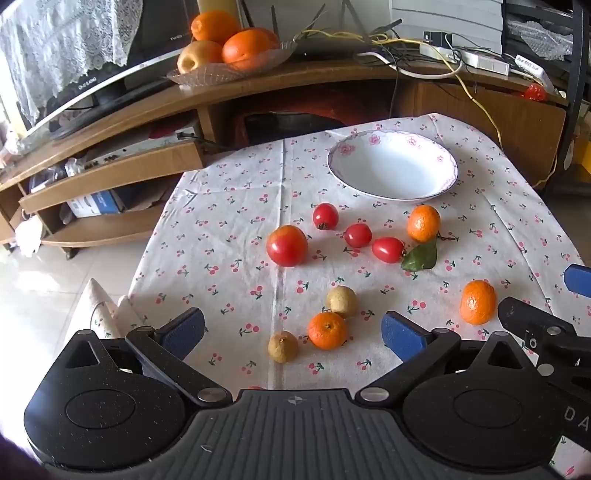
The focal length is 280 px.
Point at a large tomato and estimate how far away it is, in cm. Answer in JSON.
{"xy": [287, 246], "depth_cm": 27.1}
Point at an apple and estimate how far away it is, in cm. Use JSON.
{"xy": [206, 54], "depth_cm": 35.7}
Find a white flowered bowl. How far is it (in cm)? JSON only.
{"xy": [392, 168], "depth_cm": 37.8}
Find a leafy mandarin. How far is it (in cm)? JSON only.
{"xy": [424, 222], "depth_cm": 26.5}
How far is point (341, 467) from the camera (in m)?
0.039
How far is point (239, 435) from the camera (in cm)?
4.7
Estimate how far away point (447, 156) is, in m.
0.338
